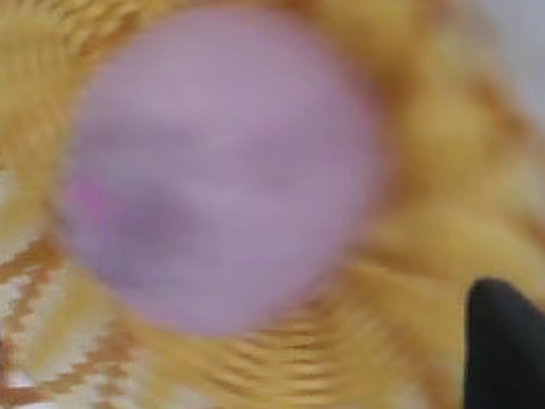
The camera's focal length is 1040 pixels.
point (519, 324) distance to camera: 11.1 cm
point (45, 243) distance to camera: 22.9 cm
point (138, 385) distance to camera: 23.0 cm
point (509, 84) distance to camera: 20.1 cm
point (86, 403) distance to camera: 23.4 cm
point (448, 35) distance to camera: 20.2 cm
